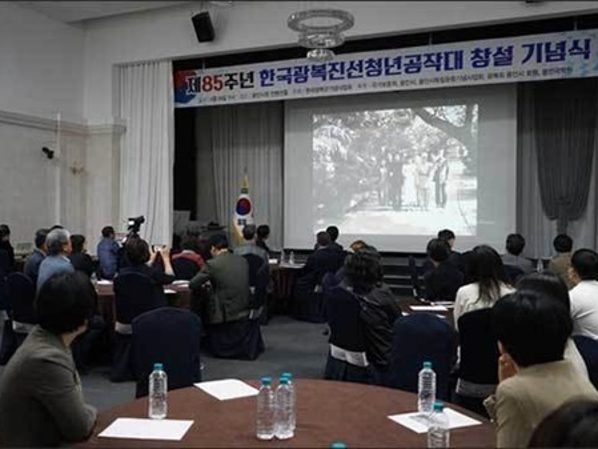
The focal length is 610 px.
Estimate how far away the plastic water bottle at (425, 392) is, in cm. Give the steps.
Endpoints: (427, 361), (426, 416)
Real size ~ 20.5 cm
Apparent size = sqrt((427 - 426)**2 + (416 - 361)**2) = 55 px
Depth = focal length * real size / apparent size = 610 * 20.5 / 55 = 227.4 cm
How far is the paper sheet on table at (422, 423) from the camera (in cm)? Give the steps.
Endpoints: (387, 416), (482, 423)
Real size ~ 32.2 cm
Apparent size = sqrt((482 - 387)**2 + (423 - 416)**2) = 95 px
Depth = focal length * real size / apparent size = 610 * 32.2 / 95 = 206.8 cm
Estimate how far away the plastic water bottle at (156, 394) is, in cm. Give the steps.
Endpoints: (158, 362), (157, 419)
Real size ~ 20.4 cm
Apparent size = sqrt((158 - 157)**2 + (419 - 362)**2) = 57 px
Depth = focal length * real size / apparent size = 610 * 20.4 / 57 = 218.3 cm
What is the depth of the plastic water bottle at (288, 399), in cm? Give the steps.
Endpoints: (286, 372), (293, 434)
Real size ~ 21.9 cm
Apparent size = sqrt((293 - 286)**2 + (434 - 372)**2) = 62 px
Depth = focal length * real size / apparent size = 610 * 21.9 / 62 = 215.5 cm
